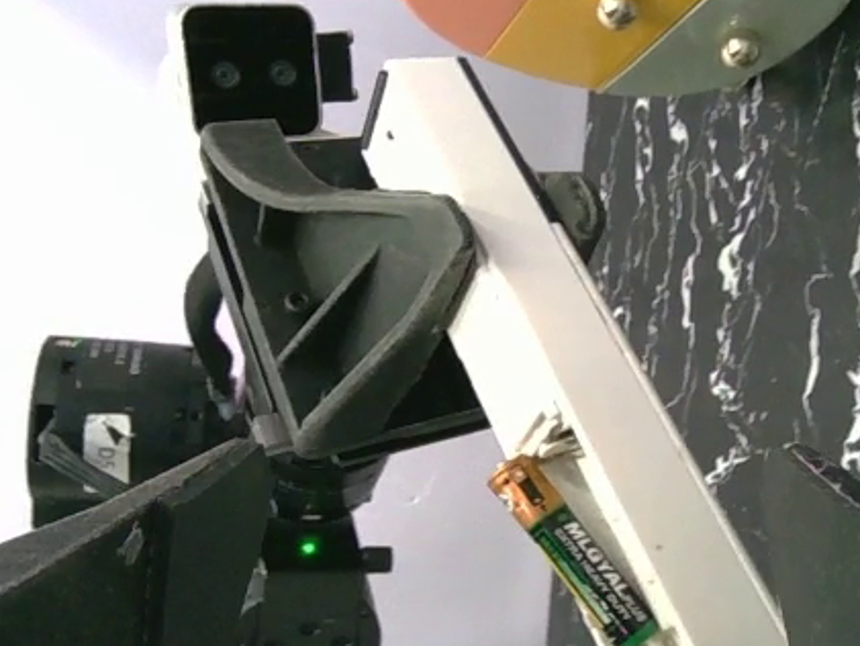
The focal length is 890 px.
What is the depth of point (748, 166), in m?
0.576
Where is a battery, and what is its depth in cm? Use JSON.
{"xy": [617, 610], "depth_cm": 16.1}
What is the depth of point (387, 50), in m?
0.782
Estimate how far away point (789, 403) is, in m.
0.510
